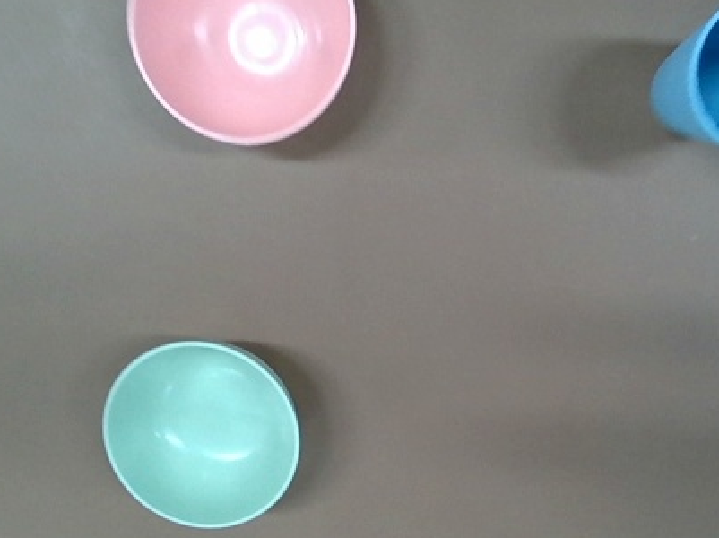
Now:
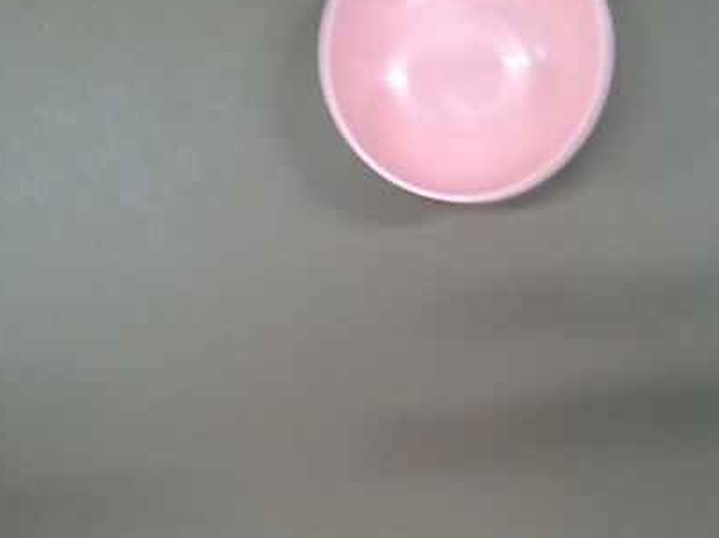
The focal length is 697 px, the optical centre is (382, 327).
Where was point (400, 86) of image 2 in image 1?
[205, 42]
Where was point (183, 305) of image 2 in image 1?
[12, 182]
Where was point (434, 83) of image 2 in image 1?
[235, 43]
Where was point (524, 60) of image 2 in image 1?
[307, 40]
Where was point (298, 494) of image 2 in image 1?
[81, 357]
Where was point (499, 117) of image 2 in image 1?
[280, 83]
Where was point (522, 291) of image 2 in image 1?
[284, 230]
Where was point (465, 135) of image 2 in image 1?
[251, 91]
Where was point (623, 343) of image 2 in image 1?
[357, 290]
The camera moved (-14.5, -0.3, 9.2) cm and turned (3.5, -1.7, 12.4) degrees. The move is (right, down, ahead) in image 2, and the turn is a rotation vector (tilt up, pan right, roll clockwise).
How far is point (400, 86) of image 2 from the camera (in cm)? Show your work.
Same point in image 1: (205, 42)
Lens distortion: small
Without the rotation = (205, 42) rotated by (-3.5, 1.7, -12.4) degrees = (179, 133)
Shift in x = 179 − 400 = -221 px
Pixels from centre = 179 − 382 = -203 px
Depth = (focal length × move right − pixels from centre × move ahead) ÷ shift = (697 × (-14.5) − (-203) × 9.2) ÷ (-221) = (-10106.5 − (-1867.6)) ÷ (-221) = -8238.9 ÷ (-221) = 37.3 cm
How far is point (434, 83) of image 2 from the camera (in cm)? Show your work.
Same point in image 1: (235, 43)
Lens distortion: small
Without the rotation = (235, 43) rotated by (-3.5, 1.7, -12.4) degrees = (208, 127)
Shift in x = 208 − 434 = -226 px
Pixels from centre = 208 − 382 = -174 px
Depth = (focal length × move right − pixels from centre × move ahead) ÷ shift = (697 × (-14.5) − (-174) × 9.2) ÷ (-226) = (-10106.5 − (-1600.8)) ÷ (-226) = -8505.7 ÷ (-226) = 37.6 cm
